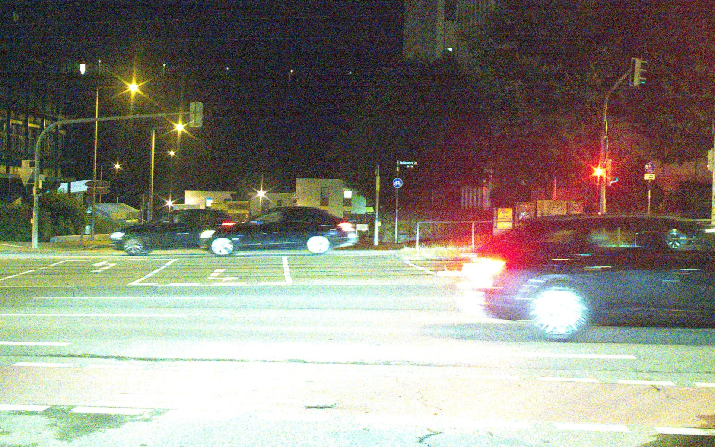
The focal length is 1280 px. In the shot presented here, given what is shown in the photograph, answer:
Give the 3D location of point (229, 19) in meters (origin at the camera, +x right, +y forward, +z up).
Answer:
(-2.71, 27.67, 4.28)

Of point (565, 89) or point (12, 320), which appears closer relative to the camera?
point (12, 320)

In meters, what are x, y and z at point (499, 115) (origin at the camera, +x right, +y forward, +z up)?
(6.73, 59.25, 4.78)

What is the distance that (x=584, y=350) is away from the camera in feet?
46.2

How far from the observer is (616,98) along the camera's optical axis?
5227cm

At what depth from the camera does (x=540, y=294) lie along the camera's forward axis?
48.2 feet

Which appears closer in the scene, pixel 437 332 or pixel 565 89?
pixel 437 332

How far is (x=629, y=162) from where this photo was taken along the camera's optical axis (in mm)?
50917

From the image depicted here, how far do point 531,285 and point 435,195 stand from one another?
46.2 m

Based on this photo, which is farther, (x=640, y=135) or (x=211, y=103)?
(x=640, y=135)

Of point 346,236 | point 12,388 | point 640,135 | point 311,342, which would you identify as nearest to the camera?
point 12,388

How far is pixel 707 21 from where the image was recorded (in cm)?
5326

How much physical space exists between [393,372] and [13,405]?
3.80 m

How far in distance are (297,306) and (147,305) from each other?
2.24m

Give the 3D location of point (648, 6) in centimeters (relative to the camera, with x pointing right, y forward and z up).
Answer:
(1246, 5420, 894)

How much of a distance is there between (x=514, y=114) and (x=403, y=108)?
28.2ft

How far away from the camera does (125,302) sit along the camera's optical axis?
19.6 m

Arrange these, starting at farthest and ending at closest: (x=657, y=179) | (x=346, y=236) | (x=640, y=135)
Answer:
(x=640, y=135)
(x=657, y=179)
(x=346, y=236)

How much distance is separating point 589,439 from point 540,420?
0.74 m

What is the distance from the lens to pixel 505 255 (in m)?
14.6

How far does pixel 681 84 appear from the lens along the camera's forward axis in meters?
53.2

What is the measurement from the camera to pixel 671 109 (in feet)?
176

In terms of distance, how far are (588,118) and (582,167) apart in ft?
6.65
